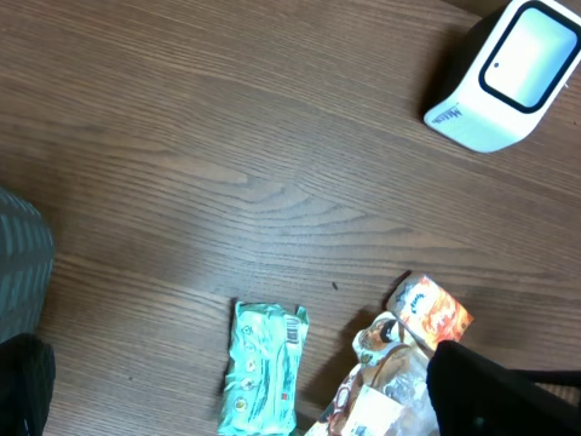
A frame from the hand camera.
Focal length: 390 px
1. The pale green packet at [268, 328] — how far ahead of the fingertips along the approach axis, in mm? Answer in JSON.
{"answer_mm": 215}
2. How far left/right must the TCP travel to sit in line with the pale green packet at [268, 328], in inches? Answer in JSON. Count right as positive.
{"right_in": 1.2}
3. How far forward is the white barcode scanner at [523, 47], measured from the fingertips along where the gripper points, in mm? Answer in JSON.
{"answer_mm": 321}
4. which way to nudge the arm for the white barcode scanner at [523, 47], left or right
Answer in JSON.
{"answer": "right"}
